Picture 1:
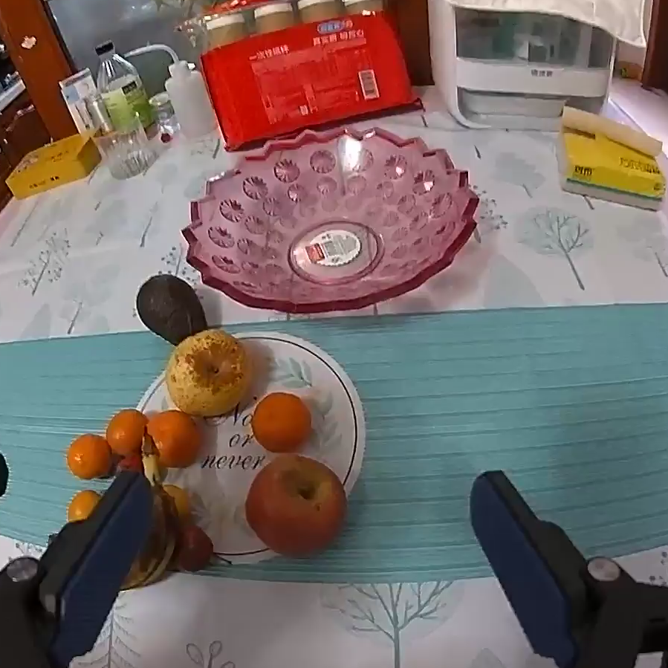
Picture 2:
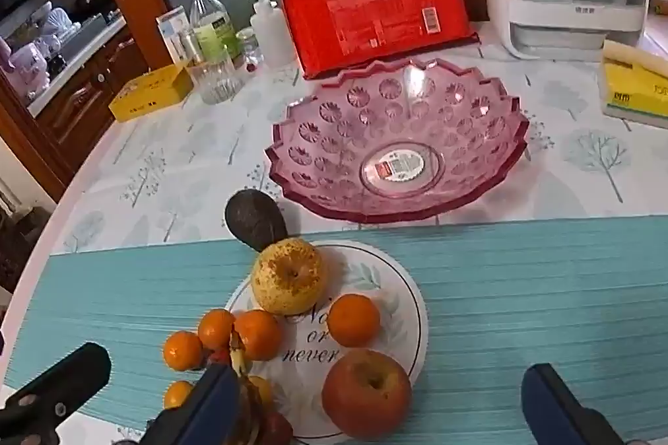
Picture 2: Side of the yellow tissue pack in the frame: left.
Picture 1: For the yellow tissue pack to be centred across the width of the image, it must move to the right.
